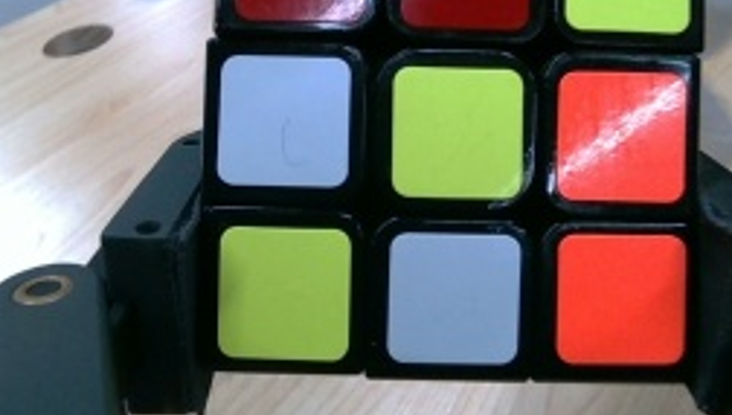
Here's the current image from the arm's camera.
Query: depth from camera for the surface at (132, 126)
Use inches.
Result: 13.4 in.
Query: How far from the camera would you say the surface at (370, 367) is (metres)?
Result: 0.081 m.
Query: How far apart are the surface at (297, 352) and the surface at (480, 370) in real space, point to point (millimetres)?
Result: 23 mm.
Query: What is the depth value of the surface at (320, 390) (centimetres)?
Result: 20.7 cm.
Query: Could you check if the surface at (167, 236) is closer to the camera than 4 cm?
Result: Nope.
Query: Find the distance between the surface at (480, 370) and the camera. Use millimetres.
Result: 81 mm.
